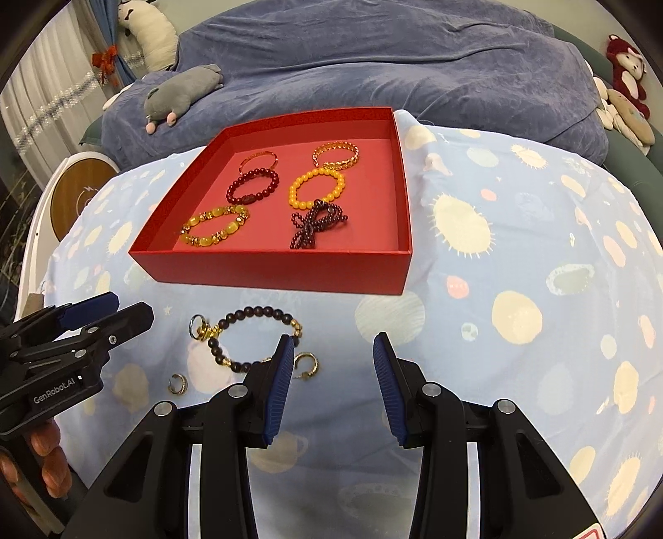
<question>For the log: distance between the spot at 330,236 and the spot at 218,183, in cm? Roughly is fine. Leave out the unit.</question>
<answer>19</answer>
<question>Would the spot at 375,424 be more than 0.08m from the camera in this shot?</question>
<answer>Yep</answer>
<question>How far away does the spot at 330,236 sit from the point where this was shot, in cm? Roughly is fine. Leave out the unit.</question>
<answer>22</answer>
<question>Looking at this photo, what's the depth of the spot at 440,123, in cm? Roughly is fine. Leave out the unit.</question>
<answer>64</answer>
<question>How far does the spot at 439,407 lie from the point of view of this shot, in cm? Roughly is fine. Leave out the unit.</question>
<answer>7</answer>
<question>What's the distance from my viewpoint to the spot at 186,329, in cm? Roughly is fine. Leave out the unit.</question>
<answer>19</answer>
